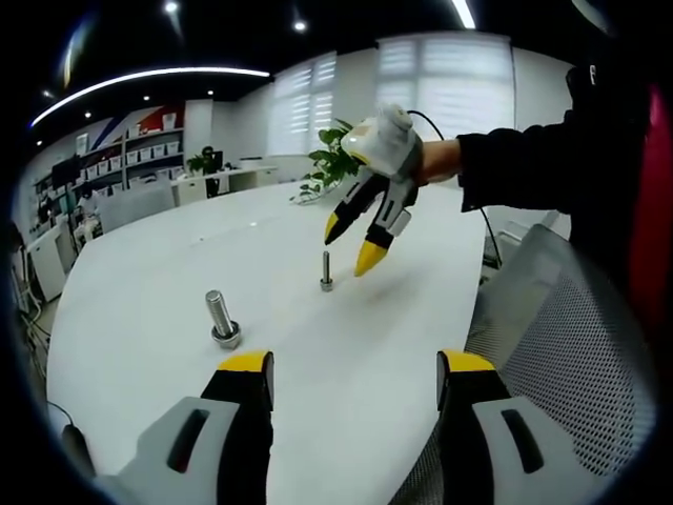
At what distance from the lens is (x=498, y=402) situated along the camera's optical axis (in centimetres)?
5.2

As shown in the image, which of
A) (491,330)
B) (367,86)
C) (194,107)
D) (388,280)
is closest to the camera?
(491,330)

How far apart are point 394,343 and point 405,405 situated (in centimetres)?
8.2

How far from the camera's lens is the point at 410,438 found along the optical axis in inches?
5.30

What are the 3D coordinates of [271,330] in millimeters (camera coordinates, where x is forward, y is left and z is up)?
(244, 92, -88)

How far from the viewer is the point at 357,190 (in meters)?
0.288

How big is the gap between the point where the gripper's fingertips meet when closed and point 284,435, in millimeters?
105

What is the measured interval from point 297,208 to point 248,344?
60.2 cm

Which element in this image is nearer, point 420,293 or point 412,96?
point 420,293

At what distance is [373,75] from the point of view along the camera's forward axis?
2246 mm

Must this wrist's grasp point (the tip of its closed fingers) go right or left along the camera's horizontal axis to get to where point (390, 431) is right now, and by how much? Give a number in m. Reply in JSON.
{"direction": "right", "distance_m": 0.031}

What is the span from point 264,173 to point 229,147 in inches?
108.85

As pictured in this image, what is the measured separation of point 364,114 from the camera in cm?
254.4

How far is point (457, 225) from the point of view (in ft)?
2.285

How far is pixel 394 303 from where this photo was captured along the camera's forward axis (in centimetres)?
30.7

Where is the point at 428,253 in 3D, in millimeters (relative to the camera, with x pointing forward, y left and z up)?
(472, -177, 9)

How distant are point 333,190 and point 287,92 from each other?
3872 mm

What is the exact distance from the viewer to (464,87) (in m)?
1.670

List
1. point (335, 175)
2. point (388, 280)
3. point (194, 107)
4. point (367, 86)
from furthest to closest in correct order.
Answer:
point (194, 107)
point (367, 86)
point (335, 175)
point (388, 280)

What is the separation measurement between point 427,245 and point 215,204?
86.9 cm

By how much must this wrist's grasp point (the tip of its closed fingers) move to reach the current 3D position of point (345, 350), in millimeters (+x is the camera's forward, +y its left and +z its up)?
(111, 7, -44)

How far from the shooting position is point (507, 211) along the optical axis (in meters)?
1.807

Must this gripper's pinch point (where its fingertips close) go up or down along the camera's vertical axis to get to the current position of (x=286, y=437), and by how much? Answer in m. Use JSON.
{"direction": "down", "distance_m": 0.088}

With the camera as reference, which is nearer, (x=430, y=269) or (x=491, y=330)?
(x=491, y=330)

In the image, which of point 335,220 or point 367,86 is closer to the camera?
point 335,220

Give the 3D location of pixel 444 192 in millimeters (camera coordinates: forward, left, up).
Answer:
(1422, -673, 459)

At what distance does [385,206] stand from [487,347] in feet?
0.691
